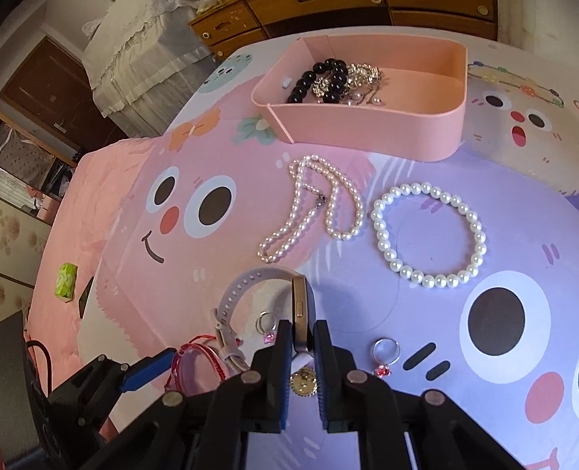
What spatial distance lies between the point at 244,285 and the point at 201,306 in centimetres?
5.7

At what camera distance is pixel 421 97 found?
183 millimetres

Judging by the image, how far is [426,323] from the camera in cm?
12.2

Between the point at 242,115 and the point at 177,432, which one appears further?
the point at 242,115

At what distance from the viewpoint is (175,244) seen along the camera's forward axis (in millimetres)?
242

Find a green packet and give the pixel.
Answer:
(66, 280)

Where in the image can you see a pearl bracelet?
(430, 236)

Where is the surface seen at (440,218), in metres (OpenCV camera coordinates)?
(0.095, -0.012, 0.141)

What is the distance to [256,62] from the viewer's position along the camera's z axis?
344 millimetres

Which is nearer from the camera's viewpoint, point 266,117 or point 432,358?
point 432,358

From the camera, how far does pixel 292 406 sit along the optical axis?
0.443ft

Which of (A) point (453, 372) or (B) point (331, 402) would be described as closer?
(B) point (331, 402)

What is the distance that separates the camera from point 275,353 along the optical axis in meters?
0.09

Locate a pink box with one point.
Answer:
(367,119)

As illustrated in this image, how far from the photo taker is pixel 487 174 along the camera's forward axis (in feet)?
0.45

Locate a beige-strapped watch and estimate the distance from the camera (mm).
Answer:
[300,307], 121 mm

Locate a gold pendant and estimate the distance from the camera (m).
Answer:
(304, 382), 0.132 m

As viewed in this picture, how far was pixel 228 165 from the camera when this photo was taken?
251mm

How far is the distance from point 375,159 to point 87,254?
2.983ft

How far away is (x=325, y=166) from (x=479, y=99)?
0.534 ft

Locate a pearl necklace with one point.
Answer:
(312, 206)

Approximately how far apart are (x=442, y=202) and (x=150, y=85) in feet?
5.34

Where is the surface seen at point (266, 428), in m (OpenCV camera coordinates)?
(-0.008, 0.057, 0.060)
